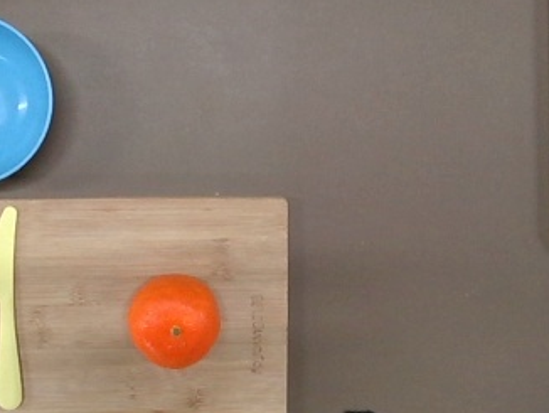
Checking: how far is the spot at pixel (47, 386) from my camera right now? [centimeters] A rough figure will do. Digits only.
55
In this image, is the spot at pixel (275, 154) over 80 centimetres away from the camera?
no
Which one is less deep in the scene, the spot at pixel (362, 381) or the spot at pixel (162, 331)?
spot at pixel (162, 331)
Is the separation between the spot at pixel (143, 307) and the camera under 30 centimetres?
no
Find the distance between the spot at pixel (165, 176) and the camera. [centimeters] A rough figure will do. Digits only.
57
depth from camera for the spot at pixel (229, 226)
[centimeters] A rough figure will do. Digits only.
56
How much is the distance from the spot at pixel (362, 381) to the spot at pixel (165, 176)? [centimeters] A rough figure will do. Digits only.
26
